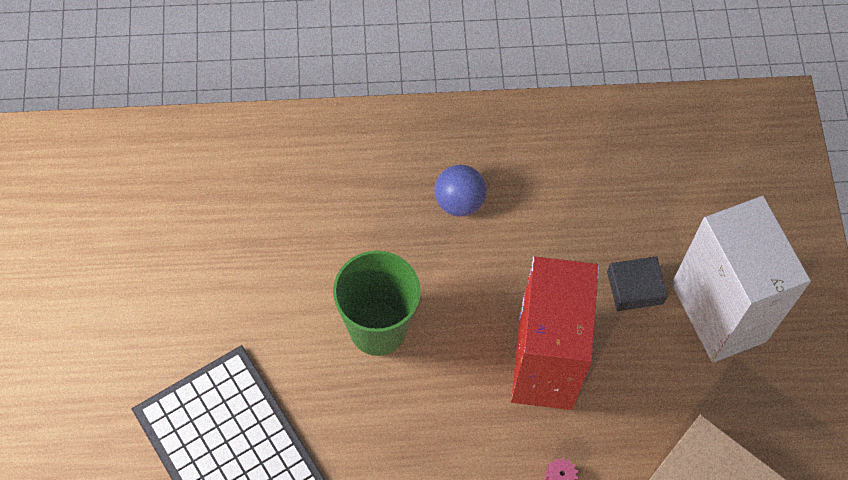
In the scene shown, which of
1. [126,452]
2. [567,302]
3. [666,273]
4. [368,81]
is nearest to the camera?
[567,302]

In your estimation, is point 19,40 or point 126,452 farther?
point 19,40

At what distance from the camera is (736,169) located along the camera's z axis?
1519mm

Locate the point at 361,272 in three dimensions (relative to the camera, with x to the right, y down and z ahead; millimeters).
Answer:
(-64, 33, 1375)

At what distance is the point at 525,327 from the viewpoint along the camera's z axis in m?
1.288

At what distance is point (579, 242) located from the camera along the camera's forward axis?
1479 millimetres

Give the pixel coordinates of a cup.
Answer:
(377,300)

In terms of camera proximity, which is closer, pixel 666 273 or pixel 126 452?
pixel 126 452

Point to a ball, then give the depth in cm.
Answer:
(460, 190), 144.2 cm

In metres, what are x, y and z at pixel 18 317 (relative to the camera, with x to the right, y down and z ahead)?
(-0.430, 0.082, 1.430)

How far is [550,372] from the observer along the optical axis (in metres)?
1.300

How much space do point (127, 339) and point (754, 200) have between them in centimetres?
66.0

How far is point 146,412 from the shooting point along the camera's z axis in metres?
1.372

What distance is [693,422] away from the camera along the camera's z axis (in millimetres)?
1397

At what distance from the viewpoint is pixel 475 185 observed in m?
1.447

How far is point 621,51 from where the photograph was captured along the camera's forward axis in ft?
7.785

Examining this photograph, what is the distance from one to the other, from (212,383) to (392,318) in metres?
0.200

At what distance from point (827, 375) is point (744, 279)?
0.703 feet
